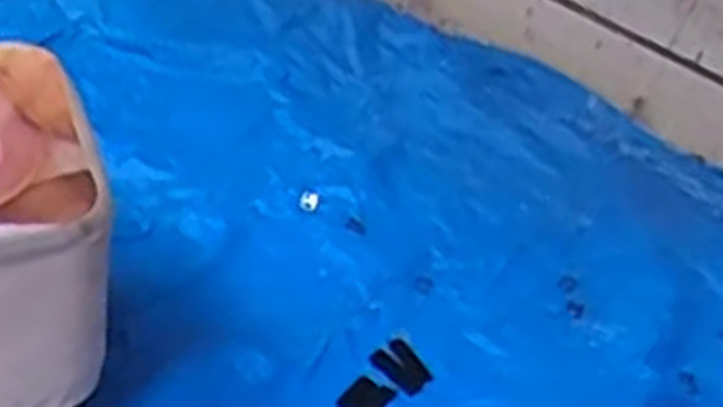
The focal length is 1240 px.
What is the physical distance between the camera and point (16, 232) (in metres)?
0.836

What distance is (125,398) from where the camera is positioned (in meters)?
1.076

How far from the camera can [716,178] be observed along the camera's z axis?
1.492 metres

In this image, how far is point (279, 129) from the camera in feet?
4.598

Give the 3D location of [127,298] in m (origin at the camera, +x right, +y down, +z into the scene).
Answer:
(-0.219, 0.089, 1.150)

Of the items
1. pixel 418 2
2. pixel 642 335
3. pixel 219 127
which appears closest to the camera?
pixel 642 335

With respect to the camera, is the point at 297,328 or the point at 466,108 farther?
the point at 466,108

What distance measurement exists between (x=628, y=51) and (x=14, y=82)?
2.651 feet

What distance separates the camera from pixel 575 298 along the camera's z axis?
4.152 feet

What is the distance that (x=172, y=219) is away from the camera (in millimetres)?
1285

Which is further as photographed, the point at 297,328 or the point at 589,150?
the point at 589,150

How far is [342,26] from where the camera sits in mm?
1509

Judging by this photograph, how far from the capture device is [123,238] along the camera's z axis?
1264 millimetres

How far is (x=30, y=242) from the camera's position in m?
0.843

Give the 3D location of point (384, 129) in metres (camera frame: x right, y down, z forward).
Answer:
(0.027, -0.086, 1.448)

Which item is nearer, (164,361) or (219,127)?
(164,361)

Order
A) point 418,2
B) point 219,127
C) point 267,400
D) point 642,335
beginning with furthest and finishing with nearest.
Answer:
point 418,2, point 219,127, point 642,335, point 267,400

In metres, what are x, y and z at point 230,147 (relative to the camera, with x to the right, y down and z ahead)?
(-0.147, -0.063, 1.390)

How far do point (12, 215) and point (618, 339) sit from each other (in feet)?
2.073

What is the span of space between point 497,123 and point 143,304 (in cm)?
51.6

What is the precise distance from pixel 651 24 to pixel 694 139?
0.521ft

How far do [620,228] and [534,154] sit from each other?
0.476ft

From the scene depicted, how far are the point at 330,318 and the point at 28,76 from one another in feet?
1.214
